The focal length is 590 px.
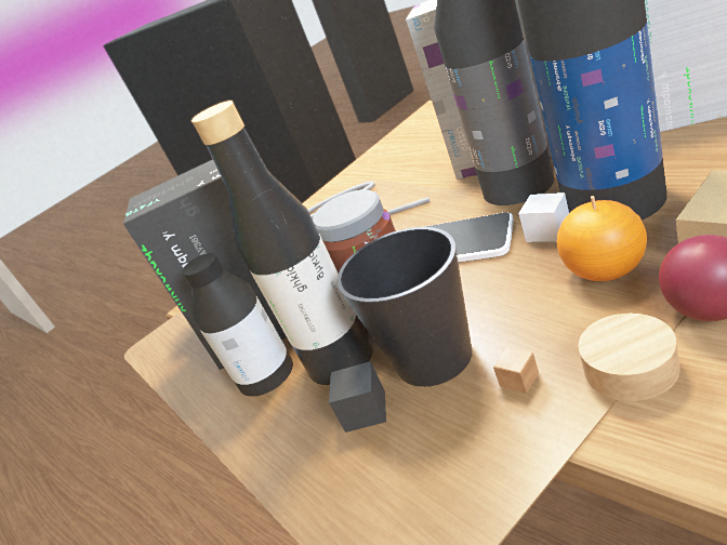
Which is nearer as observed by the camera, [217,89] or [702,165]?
[702,165]

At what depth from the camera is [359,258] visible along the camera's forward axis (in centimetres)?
45.3

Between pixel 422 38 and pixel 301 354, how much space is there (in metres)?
0.367

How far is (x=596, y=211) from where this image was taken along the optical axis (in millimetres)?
445

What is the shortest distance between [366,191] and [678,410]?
27.5cm

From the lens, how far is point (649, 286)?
44.7cm

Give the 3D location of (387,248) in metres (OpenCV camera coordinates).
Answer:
(0.019, -0.019, 0.460)

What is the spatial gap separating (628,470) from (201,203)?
36.3cm

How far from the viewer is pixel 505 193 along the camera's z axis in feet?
2.007

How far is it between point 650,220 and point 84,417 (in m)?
1.821

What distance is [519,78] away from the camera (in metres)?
0.554

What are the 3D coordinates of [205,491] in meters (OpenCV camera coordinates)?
(-0.377, 0.521, 1.397)

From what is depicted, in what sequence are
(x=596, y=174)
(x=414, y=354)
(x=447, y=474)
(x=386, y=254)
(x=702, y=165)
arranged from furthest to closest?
(x=702, y=165) → (x=596, y=174) → (x=386, y=254) → (x=414, y=354) → (x=447, y=474)

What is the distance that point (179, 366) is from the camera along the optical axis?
595mm

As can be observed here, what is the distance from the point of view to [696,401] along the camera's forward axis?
0.356 metres

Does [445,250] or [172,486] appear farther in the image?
[172,486]

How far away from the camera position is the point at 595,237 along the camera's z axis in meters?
0.436
